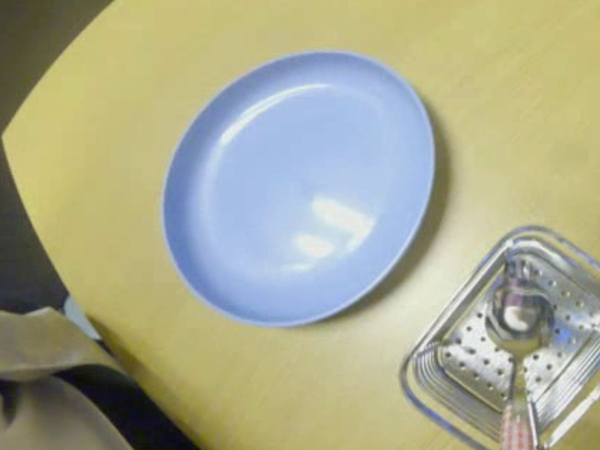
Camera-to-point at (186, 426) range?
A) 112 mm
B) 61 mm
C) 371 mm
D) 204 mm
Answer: C
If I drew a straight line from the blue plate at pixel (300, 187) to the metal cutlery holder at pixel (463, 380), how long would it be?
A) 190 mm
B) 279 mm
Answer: A
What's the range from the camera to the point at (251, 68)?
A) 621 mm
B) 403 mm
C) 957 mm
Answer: B
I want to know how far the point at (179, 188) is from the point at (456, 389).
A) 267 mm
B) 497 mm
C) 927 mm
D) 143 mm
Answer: A
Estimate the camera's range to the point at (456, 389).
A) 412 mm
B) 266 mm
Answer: B
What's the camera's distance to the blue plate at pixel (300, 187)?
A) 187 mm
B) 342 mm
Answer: B
